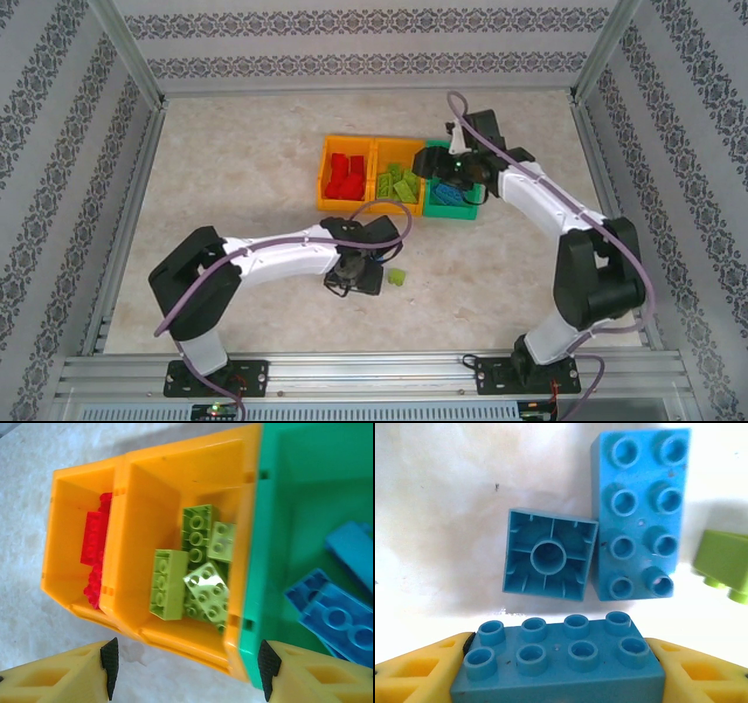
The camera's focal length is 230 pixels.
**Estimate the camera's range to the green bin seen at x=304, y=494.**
0.192 m

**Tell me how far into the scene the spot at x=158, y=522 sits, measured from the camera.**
0.233 m

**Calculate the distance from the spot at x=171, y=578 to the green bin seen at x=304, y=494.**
0.135 m

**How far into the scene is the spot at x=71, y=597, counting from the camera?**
0.293 m

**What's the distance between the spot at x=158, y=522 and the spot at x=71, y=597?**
0.157 m

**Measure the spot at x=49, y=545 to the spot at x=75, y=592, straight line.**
0.067 m

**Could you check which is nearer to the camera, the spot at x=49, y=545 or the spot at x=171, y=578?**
the spot at x=171, y=578

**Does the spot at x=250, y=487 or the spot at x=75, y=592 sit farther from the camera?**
the spot at x=75, y=592

